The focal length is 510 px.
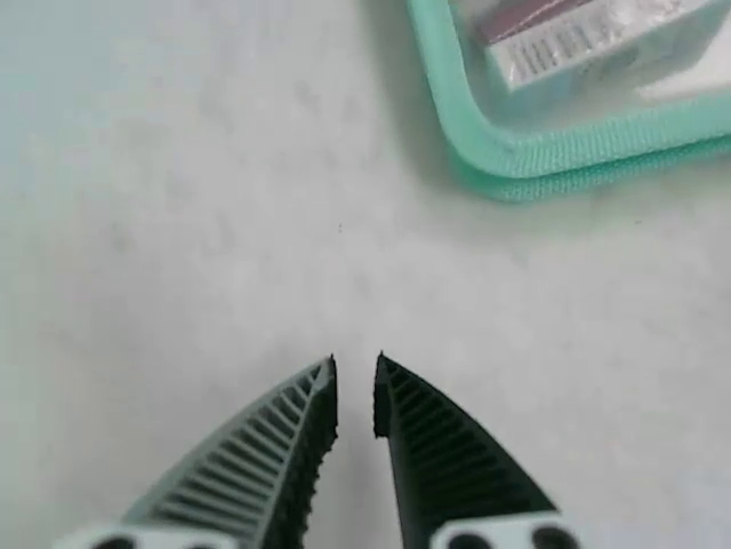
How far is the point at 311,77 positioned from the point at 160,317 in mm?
96

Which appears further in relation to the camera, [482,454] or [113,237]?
[113,237]

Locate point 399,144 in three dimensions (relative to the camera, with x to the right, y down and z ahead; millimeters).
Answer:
(11, -42, 163)

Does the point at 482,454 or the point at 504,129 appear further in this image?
the point at 504,129

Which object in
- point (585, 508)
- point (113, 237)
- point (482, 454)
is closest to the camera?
point (482, 454)

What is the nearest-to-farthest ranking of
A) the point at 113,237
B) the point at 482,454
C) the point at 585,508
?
the point at 482,454 < the point at 585,508 < the point at 113,237

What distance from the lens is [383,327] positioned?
0.155m

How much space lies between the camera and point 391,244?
159 millimetres

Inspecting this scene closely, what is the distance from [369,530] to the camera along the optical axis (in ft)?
0.480

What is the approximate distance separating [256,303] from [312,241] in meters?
0.027

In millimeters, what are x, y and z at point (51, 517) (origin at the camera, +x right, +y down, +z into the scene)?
(-104, 80, 172)

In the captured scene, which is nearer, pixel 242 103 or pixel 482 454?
pixel 482 454

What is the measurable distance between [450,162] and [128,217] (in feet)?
0.374

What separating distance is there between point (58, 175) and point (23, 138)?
0.073 ft

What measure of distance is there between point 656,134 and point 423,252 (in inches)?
2.72

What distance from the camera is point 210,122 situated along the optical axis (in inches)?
7.18

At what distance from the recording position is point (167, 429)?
0.167 metres

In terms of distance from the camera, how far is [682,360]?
0.439 ft

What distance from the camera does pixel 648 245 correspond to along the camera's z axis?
0.460ft

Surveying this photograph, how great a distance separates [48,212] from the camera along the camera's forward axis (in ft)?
0.632

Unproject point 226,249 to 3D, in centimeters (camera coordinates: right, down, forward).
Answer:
(-4.6, -0.9, 17.3)

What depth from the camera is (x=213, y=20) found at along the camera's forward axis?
189mm

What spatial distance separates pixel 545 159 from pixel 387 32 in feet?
0.221
